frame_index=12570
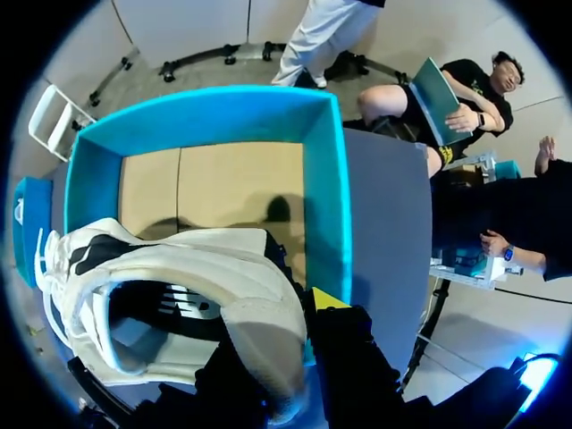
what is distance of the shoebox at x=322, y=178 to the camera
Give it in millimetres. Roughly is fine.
About 220 mm.
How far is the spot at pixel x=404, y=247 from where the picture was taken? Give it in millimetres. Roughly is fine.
About 354 mm.
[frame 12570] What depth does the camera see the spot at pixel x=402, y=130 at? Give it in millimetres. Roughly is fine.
About 1303 mm.
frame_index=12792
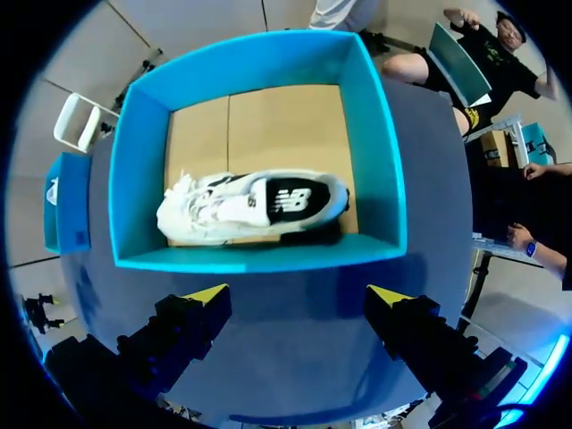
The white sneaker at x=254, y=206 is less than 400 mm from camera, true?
Yes.
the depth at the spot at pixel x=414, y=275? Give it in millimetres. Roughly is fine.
About 309 mm.
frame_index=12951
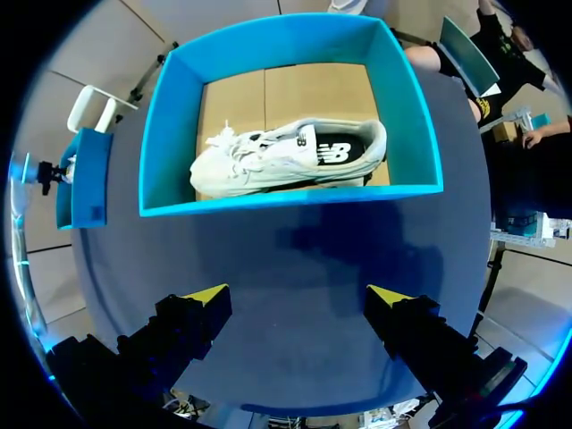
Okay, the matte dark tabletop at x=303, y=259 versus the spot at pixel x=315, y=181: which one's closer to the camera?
The spot at pixel x=315, y=181.
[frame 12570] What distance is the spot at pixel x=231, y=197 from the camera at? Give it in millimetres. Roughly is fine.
About 278 mm.
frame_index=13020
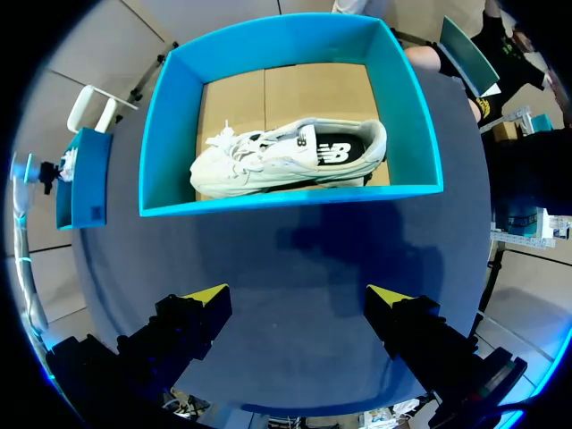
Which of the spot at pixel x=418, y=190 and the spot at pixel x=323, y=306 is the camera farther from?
The spot at pixel x=323, y=306.
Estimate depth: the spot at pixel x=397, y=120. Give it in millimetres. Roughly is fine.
About 229 mm.
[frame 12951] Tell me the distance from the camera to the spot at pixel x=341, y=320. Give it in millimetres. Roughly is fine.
About 316 mm.
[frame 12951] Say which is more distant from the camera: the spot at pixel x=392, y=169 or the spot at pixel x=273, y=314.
The spot at pixel x=273, y=314.
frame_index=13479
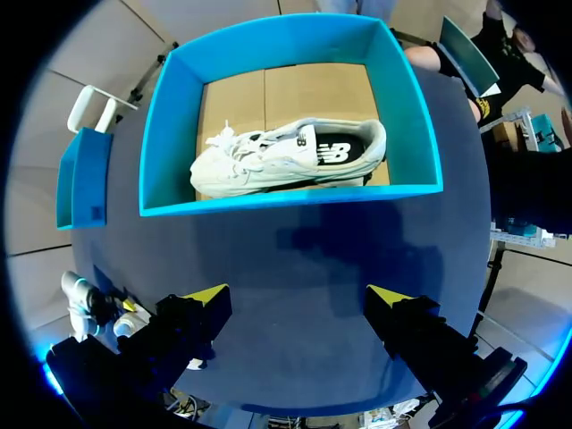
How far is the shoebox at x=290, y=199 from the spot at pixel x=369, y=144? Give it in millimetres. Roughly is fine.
About 141 mm.
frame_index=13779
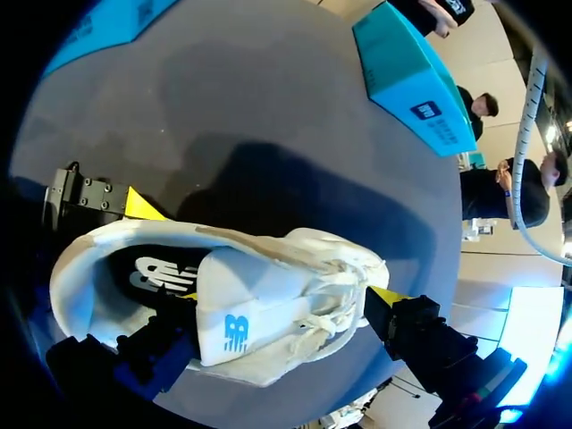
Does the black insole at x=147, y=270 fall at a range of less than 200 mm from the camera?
Yes.
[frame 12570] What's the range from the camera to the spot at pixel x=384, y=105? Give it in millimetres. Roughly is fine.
About 671 mm.
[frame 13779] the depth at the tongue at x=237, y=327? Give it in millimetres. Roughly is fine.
About 76 mm.
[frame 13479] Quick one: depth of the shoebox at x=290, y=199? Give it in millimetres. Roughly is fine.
About 173 mm.
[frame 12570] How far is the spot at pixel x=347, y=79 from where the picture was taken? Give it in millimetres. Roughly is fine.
About 1225 mm.
